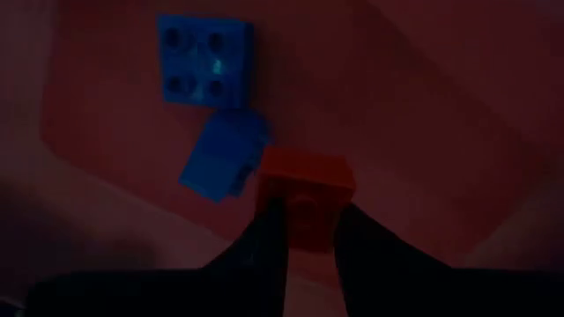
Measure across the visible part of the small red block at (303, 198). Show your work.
Real size: about 3.5 cm
Endpoints: (295, 248), (312, 153)
Size in the image = sqrt((312 - 295)^2 + (248 - 153)^2) = 97 px
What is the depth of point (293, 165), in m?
0.098
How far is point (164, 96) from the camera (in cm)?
11.1
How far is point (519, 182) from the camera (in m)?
0.131
